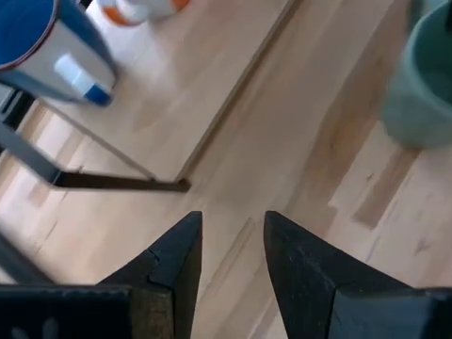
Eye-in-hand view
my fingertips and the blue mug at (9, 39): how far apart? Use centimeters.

26.5

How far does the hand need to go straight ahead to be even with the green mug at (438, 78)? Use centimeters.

18.3

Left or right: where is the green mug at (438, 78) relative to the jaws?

right

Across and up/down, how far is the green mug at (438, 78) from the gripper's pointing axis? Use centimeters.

19.1 to the right, then 4.2 up

